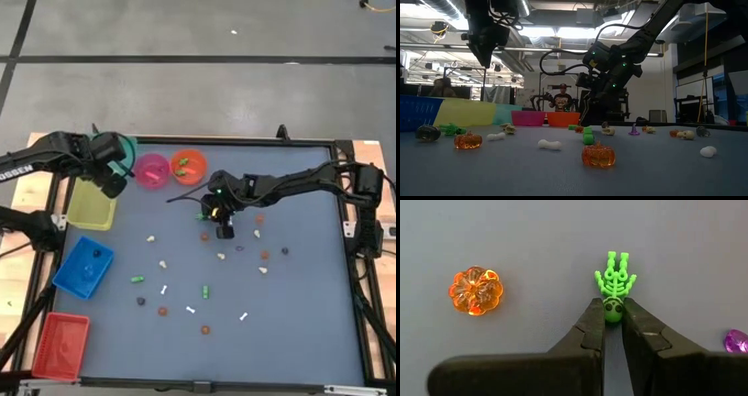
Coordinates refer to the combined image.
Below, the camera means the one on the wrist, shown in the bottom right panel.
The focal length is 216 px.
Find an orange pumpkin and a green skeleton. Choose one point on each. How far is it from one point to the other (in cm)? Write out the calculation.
Orange pumpkin: at (477, 290), depth ~ 9.7 cm
Green skeleton: at (613, 283), depth ~ 10.4 cm
Difference across the image ~ 6.2 cm
Depth difference = 10.4 - 9.7 = 0.7 cm
Distance = sqrt(difference across the image**2 + depth difference**2) = sqrt(6.2**2 + 0.7**2) = 6.2 cm
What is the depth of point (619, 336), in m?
0.104
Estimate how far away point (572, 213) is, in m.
0.117
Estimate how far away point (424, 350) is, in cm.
9.5
